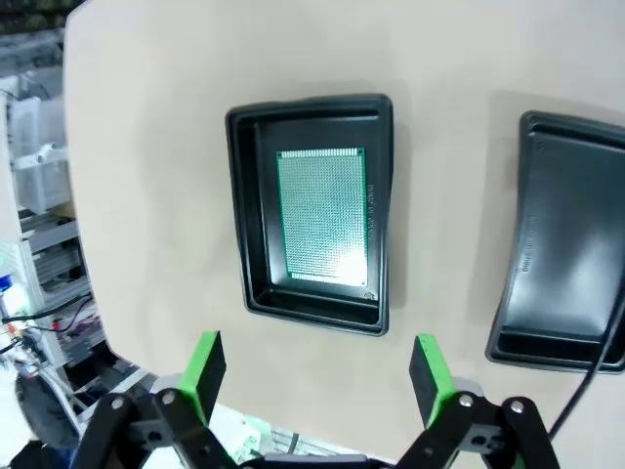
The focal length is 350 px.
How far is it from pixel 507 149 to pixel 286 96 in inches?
7.32

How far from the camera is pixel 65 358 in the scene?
126.9 centimetres

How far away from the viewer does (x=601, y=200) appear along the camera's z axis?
7.89 inches

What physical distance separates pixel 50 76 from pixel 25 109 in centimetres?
88.6

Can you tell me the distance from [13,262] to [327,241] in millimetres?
1518

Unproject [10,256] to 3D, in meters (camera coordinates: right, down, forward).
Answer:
(-1.297, 0.051, 1.097)

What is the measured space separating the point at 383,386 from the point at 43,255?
6.866 feet

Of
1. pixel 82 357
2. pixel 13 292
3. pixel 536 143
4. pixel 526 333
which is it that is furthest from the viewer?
pixel 82 357

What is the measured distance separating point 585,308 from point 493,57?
0.215 meters

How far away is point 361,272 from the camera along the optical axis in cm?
30.5

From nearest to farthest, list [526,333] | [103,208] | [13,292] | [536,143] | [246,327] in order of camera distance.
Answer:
1. [536,143]
2. [526,333]
3. [246,327]
4. [103,208]
5. [13,292]

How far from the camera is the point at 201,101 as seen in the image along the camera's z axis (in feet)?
1.045

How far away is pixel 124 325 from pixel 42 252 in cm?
171.2

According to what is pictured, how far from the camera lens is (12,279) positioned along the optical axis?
3.788 ft

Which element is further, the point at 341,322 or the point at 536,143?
the point at 341,322

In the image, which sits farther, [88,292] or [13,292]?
[88,292]

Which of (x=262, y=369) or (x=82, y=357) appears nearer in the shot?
(x=262, y=369)

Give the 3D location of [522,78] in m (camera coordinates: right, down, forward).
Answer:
(0.155, -0.122, 0.203)

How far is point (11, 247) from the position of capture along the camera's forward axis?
1.062 meters

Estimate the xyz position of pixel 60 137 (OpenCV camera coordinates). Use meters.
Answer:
(-1.170, -0.499, 1.271)

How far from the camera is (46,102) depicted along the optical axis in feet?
3.877

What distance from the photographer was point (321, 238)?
1.018 ft

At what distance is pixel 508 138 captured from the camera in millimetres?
222
